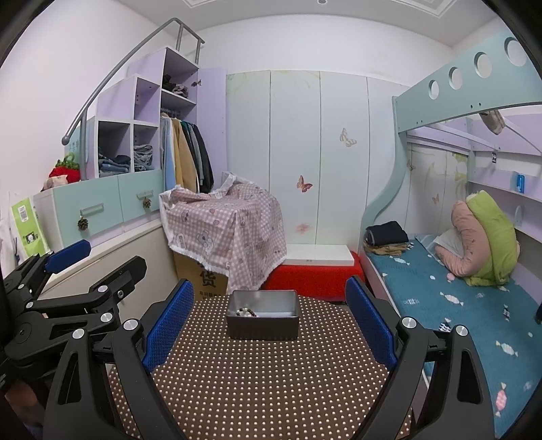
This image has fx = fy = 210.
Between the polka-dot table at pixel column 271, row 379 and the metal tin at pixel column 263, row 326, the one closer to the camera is the polka-dot table.
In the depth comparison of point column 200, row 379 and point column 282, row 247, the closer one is point column 200, row 379.
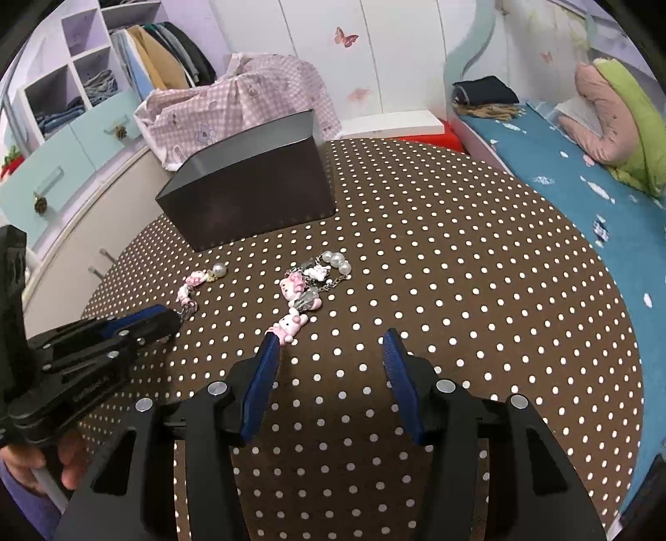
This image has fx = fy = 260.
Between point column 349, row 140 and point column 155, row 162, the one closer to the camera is point column 349, row 140.
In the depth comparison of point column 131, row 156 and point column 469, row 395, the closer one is point column 469, row 395.
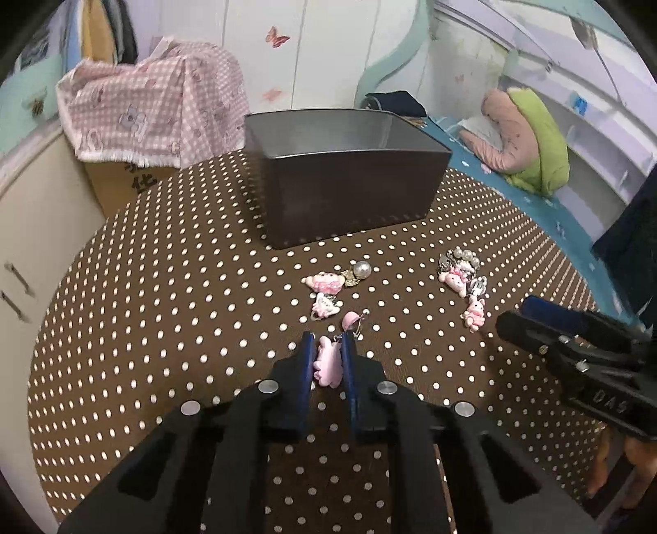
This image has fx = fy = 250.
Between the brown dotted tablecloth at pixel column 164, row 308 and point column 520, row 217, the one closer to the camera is the brown dotted tablecloth at pixel column 164, row 308.
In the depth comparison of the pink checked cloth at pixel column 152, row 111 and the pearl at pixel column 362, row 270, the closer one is the pearl.
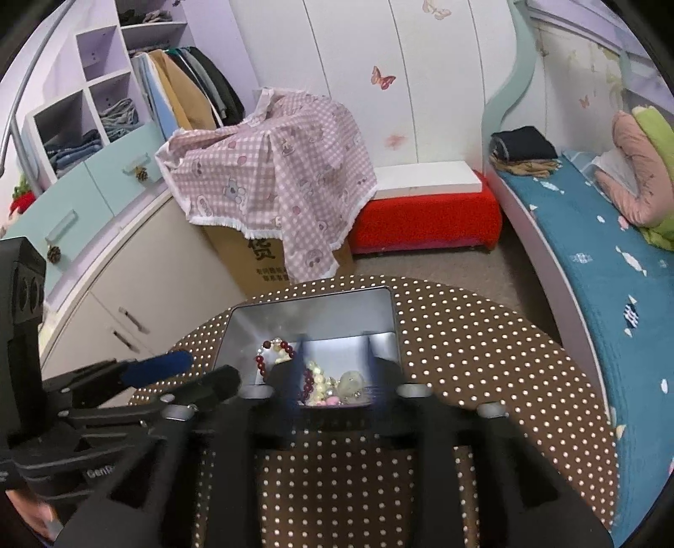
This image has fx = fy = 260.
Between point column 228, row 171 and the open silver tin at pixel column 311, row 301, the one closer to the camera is the open silver tin at pixel column 311, row 301.
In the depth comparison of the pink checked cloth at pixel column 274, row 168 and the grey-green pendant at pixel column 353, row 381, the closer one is the grey-green pendant.
